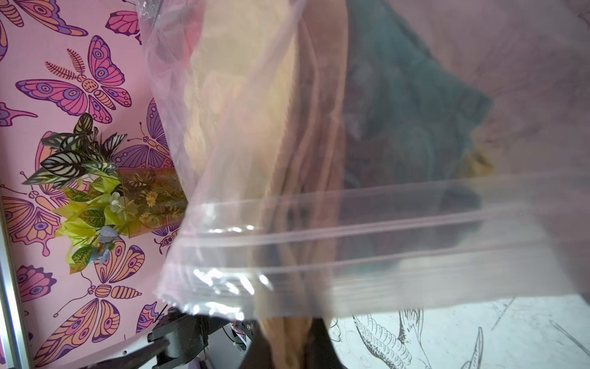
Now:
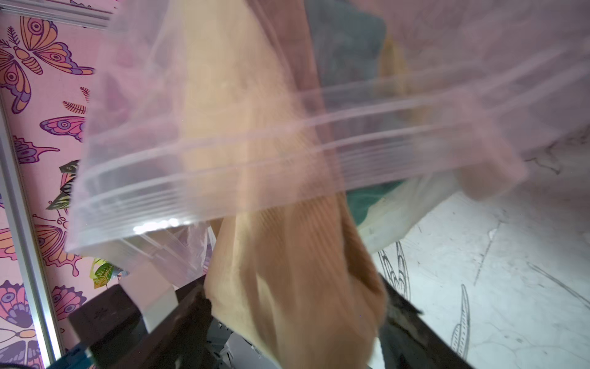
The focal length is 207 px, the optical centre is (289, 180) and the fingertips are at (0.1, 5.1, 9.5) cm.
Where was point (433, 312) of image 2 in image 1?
[444, 346]
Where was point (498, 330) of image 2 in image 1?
out of view
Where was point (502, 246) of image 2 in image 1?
[527, 301]
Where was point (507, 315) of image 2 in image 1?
[521, 362]
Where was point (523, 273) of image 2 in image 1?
[544, 329]
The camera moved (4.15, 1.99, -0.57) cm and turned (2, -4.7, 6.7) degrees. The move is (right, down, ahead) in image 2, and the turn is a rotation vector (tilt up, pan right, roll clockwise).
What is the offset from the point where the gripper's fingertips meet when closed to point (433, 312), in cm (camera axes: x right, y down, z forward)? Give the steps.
In image 1: (444, 346)
Lens distortion: small
Without the rotation = (444, 346) rotated by (-2, 4.7, -6.7) degrees = (499, 349)
Disparity in x = 499 − 433 = 66 px
Pixels from centre = 499 − 289 = 210 px
Depth = (focal length × move right − pixels from centre × move ahead) ÷ disparity = (207 × 4.15 − 210 × (-0.57)) ÷ 66 = (859.05 − (-119.7)) ÷ 66 = 978.75 ÷ 66 = 14.8 cm
Right of the camera ≈ 10.3 cm
Down from the camera ≈ 8.8 cm
From the fingertips = (right, down, depth) − fingertips = (10.3, 8.8, 14.8) − (0.1, 5.1, 9.5) = (10.2, 3.7, 5.3) cm
Is that point where the fingertips would close? no
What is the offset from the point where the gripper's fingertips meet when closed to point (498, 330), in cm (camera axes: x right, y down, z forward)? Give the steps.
In image 1: out of view, so can't triangulate
Depth by eye ≈ 12.4 cm
Right of the camera ≈ 12.5 cm
Down from the camera ≈ 8.4 cm
From the fingertips = (right, down, depth) − fingertips = (12.5, 8.4, 12.4) − (0.1, 5.1, 9.5) = (12.4, 3.3, 2.9) cm
Is that point where the fingertips would close? no
